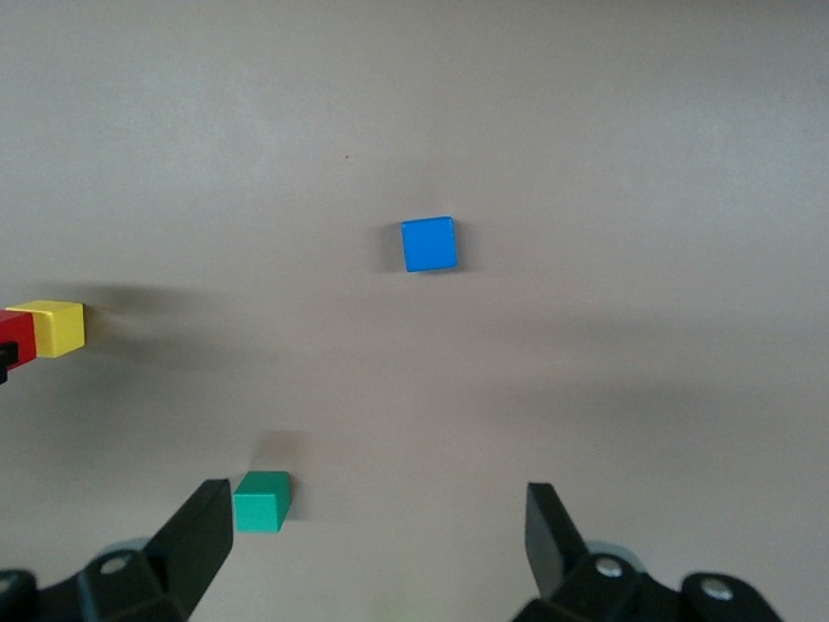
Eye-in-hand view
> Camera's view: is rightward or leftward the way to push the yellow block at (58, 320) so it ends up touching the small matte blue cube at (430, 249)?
Rightward
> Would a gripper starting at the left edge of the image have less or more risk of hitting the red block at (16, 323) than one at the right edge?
More
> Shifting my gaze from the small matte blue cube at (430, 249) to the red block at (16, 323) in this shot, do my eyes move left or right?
Left
